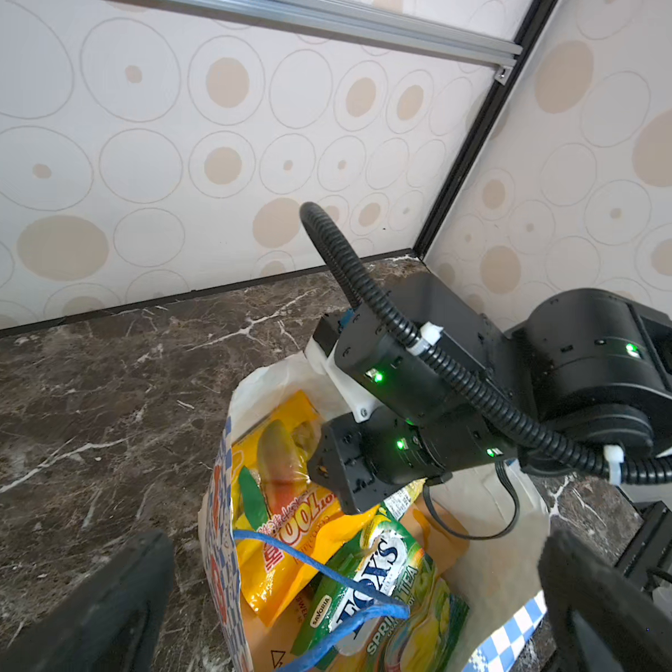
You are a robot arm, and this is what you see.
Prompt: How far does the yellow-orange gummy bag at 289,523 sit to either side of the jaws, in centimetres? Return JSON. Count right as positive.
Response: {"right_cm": -5.7}

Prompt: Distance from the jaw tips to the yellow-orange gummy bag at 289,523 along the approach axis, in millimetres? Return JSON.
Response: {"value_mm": 171}

